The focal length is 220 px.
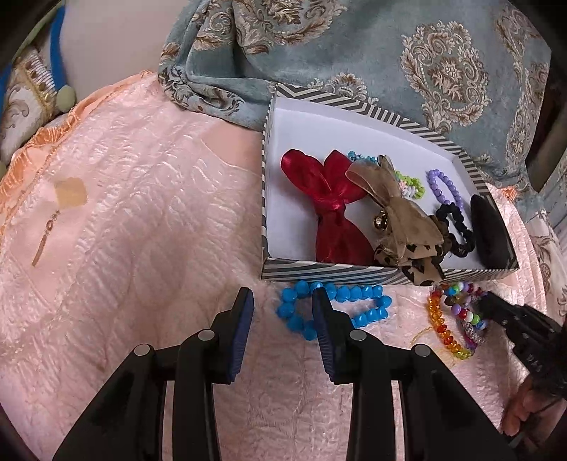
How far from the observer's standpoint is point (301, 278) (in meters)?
0.126

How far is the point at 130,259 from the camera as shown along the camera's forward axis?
10.2cm

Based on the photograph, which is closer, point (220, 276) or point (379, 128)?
point (220, 276)

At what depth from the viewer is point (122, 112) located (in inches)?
8.00

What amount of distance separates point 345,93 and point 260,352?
330 millimetres

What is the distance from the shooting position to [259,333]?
0.112 metres

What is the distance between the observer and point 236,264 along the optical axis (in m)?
0.134

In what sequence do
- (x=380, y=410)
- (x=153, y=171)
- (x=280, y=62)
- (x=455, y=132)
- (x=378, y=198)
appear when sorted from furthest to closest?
(x=455, y=132), (x=280, y=62), (x=378, y=198), (x=153, y=171), (x=380, y=410)

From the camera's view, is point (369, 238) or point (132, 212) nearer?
point (132, 212)

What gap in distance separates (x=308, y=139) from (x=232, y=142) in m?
0.081

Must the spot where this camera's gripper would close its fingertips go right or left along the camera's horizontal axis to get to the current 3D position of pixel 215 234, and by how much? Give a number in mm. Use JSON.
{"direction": "left", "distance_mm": 46}

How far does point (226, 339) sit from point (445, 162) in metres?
0.398

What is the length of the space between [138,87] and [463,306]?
0.512m

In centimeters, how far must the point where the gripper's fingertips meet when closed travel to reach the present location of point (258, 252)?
3.2

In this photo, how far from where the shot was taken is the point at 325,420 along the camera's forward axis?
0.089m

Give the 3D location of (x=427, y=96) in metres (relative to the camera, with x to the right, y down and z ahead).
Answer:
(0.240, -0.235, 0.247)

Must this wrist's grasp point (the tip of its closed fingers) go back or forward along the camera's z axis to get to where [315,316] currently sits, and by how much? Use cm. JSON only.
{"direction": "back", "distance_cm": 2.7}

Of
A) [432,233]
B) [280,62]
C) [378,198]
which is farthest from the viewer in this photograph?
[280,62]

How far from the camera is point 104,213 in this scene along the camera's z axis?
0.444 ft

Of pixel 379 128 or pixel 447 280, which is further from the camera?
pixel 379 128

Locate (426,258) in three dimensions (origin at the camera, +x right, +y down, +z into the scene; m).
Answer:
(0.082, 0.012, 0.105)

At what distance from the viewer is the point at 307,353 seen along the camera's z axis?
11.1cm

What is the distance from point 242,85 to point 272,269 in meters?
0.264

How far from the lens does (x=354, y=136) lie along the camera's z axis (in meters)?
0.240

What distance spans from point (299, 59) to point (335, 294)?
0.325 meters

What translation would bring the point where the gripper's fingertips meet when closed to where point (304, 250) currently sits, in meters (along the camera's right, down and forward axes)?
(0.015, -0.026, 0.018)

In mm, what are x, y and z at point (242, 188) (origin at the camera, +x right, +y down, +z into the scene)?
(-33, -40, 172)
